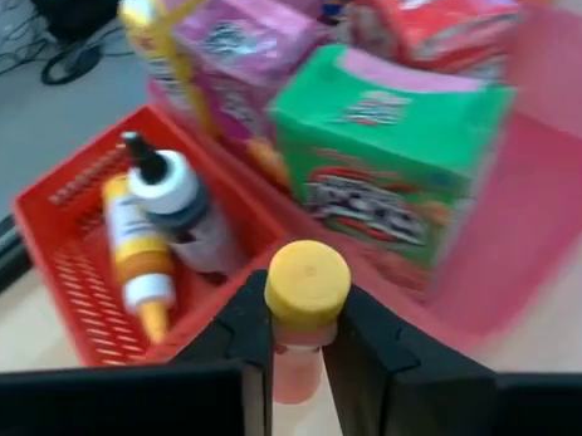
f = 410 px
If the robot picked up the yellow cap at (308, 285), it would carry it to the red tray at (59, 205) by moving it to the left in the frame.
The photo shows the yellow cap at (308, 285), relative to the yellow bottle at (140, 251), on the right.
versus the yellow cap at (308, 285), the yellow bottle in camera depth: farther
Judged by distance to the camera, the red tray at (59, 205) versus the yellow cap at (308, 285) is farther.
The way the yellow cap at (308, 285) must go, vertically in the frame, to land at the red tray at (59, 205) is up.
